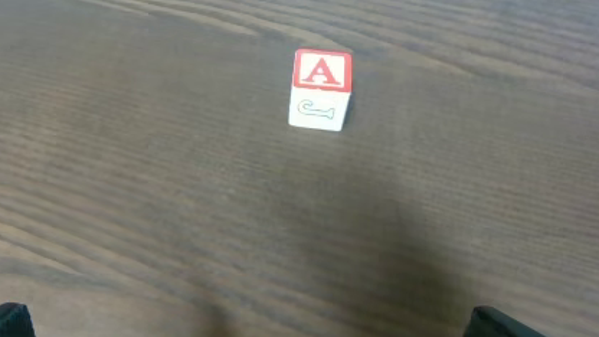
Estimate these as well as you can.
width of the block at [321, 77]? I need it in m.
0.029
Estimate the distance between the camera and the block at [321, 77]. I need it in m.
0.240
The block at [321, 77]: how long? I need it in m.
0.042
